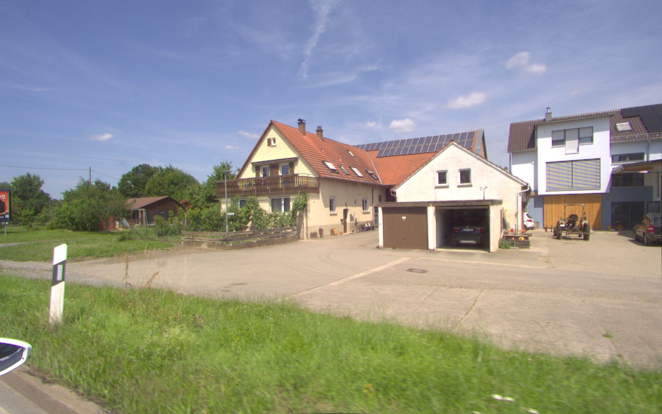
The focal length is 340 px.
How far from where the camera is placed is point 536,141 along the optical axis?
30.4 meters

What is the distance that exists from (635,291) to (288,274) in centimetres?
1008

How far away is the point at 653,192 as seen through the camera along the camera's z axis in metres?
26.8

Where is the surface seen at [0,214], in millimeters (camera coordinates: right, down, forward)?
(-29235, 133, 29916)

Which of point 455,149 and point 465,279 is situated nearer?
point 465,279

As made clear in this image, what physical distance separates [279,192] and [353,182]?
835 centimetres

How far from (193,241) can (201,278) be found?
1049 centimetres

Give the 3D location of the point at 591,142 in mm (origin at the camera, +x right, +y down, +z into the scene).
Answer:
(21916, -5742, 28540)

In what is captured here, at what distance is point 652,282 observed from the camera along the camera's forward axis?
415 inches

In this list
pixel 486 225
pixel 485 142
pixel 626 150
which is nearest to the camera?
pixel 486 225

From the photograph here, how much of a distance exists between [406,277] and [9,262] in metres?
16.1

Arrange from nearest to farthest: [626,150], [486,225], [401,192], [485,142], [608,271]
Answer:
[608,271], [486,225], [401,192], [626,150], [485,142]

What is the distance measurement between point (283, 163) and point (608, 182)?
26760mm

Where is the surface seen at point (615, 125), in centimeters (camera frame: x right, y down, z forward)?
(2484, -734, 2955)

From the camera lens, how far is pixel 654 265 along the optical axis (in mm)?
13571

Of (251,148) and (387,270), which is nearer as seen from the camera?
(387,270)

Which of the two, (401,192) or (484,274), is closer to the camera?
(484,274)

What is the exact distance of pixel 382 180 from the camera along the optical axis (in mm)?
36926

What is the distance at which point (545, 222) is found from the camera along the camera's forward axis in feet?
100

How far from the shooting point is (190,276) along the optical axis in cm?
1086

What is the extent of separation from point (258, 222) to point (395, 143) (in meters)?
23.7

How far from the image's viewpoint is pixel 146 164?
76.2 metres

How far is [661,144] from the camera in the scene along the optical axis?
26.5 metres
